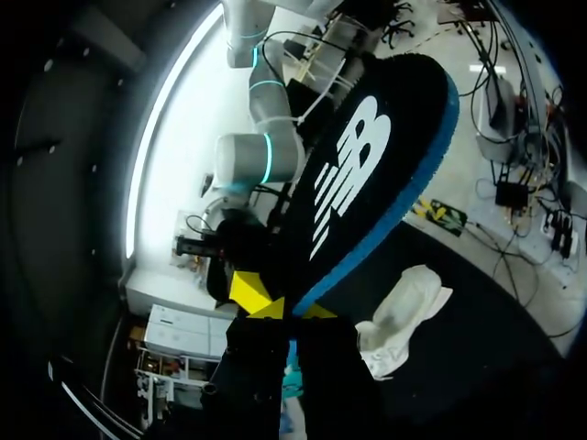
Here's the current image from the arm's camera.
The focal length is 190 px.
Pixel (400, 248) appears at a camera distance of 0.41 m.
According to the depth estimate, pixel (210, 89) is 2.22 m from the camera.
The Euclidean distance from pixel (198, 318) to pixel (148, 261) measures 1.52 m.
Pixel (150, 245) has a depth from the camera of 2.89 m.
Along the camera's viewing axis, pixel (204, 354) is 2.24 m out.
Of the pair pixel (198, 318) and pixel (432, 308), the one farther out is pixel (198, 318).
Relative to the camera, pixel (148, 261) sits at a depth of 2.98 m.
